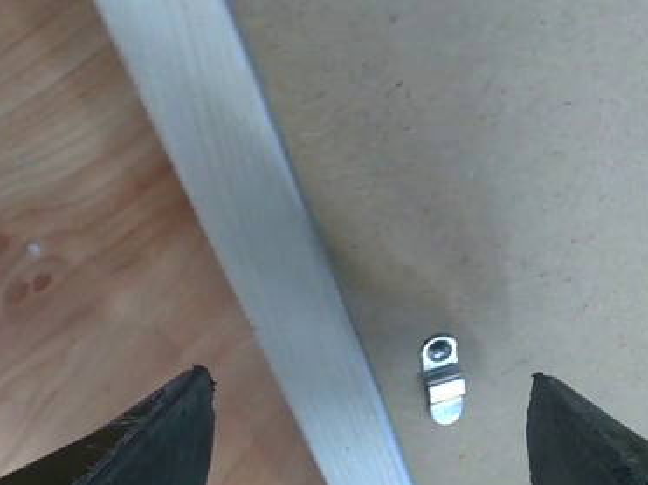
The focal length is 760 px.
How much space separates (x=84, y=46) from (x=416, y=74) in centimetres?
5.9

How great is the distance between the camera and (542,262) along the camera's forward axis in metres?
0.158

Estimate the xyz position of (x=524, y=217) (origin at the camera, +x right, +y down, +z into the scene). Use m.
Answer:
(0.041, -0.005, 0.152)

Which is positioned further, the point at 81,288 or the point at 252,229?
the point at 81,288

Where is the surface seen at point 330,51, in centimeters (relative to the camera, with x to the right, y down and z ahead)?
(0.1, -3.1, 12.8)

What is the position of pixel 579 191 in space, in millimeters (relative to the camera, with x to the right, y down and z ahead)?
(52, -10, 152)

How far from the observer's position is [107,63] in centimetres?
14.2

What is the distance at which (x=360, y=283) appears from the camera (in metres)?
0.150

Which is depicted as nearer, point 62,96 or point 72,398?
point 62,96

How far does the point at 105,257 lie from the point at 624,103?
0.107 metres

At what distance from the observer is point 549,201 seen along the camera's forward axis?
0.152 m

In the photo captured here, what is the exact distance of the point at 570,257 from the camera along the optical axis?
0.520ft

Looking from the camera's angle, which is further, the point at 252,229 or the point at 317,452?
the point at 317,452

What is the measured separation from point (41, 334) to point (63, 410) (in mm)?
19

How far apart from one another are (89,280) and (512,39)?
94 mm

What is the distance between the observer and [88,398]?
166mm

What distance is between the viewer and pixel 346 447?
0.159 m

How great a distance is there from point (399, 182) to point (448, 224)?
1.4 centimetres

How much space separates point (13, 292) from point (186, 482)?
58mm

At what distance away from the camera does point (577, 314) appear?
0.544 ft

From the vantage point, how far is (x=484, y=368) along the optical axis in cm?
16.7
